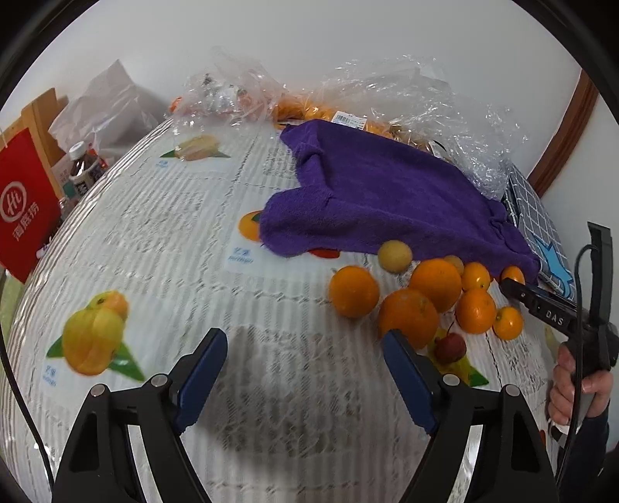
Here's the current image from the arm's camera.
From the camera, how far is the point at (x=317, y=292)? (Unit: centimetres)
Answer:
16
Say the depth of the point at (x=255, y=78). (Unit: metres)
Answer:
0.27
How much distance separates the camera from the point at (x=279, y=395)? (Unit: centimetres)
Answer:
11
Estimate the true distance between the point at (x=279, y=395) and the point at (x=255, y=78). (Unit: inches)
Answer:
15
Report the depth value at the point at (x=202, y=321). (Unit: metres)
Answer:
0.13
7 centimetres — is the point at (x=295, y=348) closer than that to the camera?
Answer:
No
